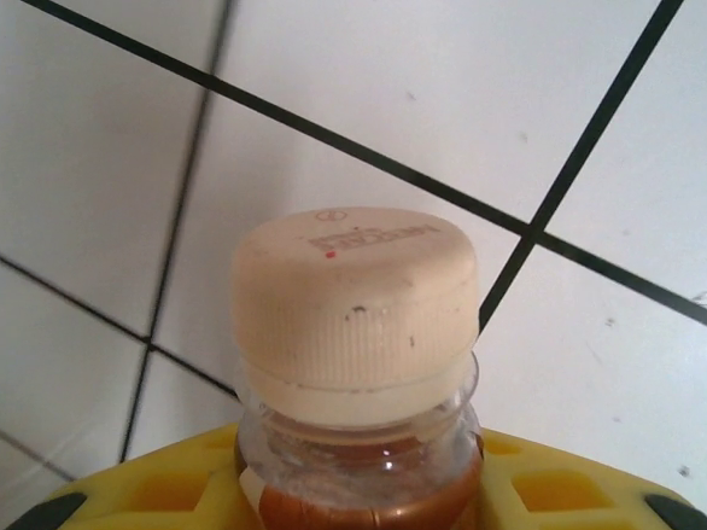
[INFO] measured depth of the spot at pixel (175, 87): 142 mm.
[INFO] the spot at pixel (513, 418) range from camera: 143 mm.
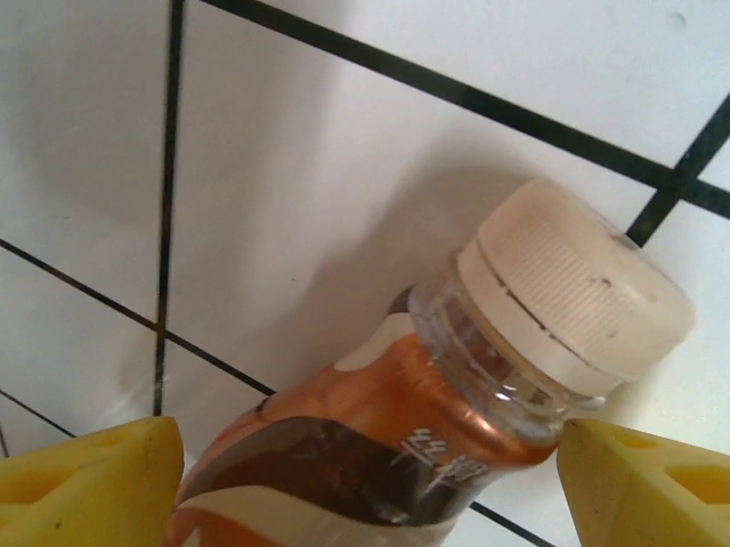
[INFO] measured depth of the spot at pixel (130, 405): 175 mm.
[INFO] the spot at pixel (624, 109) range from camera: 72 mm.
